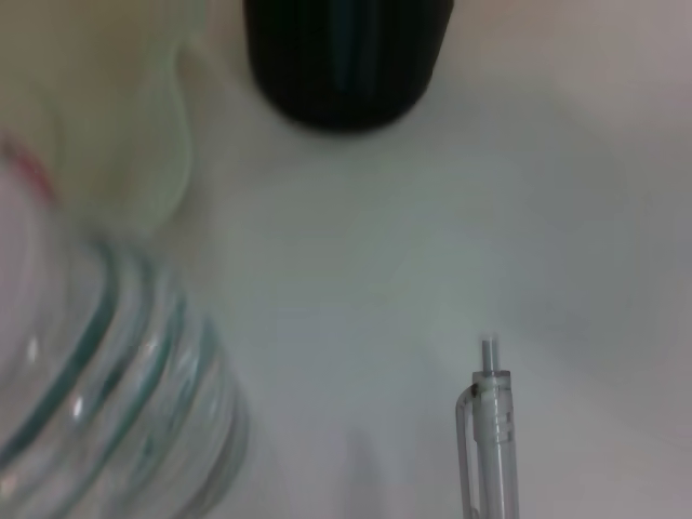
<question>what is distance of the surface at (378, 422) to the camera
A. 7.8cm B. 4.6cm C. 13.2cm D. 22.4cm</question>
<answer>D. 22.4cm</answer>
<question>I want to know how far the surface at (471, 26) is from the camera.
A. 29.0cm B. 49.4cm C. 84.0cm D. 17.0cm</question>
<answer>A. 29.0cm</answer>
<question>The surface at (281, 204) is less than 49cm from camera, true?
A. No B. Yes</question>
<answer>B. Yes</answer>
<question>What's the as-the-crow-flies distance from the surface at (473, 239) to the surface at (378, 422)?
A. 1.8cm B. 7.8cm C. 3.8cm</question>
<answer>B. 7.8cm</answer>
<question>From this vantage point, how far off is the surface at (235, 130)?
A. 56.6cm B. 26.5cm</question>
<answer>B. 26.5cm</answer>
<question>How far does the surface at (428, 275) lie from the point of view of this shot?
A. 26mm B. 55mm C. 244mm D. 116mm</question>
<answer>C. 244mm</answer>
